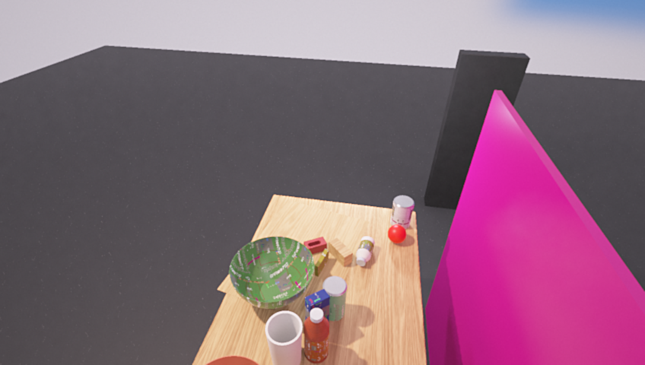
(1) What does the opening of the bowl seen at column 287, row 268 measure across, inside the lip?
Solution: 0.24 metres
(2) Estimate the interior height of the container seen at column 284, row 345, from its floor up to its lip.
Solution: 0.14 metres
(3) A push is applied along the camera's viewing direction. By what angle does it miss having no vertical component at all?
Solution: 35 degrees
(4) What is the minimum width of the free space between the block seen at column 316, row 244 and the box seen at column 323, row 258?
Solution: 0.03 metres
